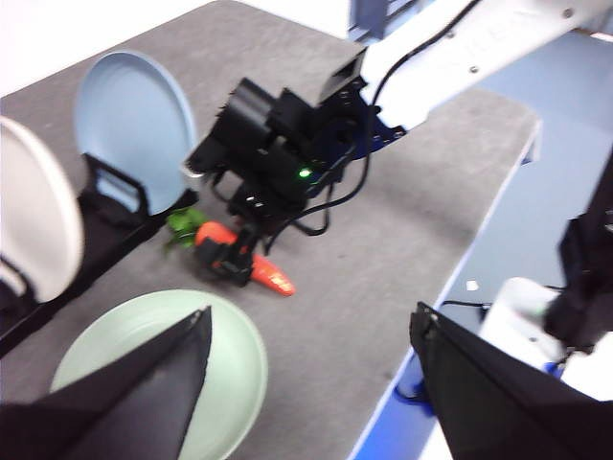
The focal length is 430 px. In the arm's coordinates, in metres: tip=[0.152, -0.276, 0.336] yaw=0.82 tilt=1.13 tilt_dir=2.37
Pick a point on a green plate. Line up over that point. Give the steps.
Green plate: at (231, 400)
Spot straight below the gripper: below the image
Error right in the image: about -0.066 m
Error up in the image: about 0.109 m
Image right, in the arm's axes = (cos(yaw), sin(yaw)) = (cos(0.82), sin(0.82)) = (0.682, 0.731)
Image up, in the arm's axes = (-sin(yaw), cos(yaw)) = (-0.731, 0.682)
Move = error right * image right + error up * image up = -0.066 * (0.682, 0.731) + 0.109 * (-0.731, 0.682) = (-0.125, 0.026) m
Target = tip + move = (0.152, -0.276) + (-0.125, 0.026) = (0.027, -0.250) m
Length of the move = sqrt((-0.125)^2 + 0.026^2) = 0.128 m
Lined up before the move (within 0.02 m)? 0.128 >= 0.02, so no
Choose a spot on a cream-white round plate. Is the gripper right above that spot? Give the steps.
Cream-white round plate: at (41, 225)
Spot straight below the gripper: below the image
Error right in the image: about -0.282 m
Error up in the image: about 0.261 m
Image right, in the arm's axes = (cos(yaw), sin(yaw)) = (cos(0.82), sin(0.82)) = (0.682, 0.731)
Image up, in the arm's axes = (-sin(yaw), cos(yaw)) = (-0.731, 0.682)
Move = error right * image right + error up * image up = -0.282 * (0.682, 0.731) + 0.261 * (-0.731, 0.682) = (-0.383, -0.028) m
Target = tip + move = (0.152, -0.276) + (-0.383, -0.028) = (-0.231, -0.304) m
Length of the move = sqrt((-0.383)^2 + (-0.028)^2) = 0.384 m
Lined up (within 0.02 m)? 0.384 >= 0.02, so no
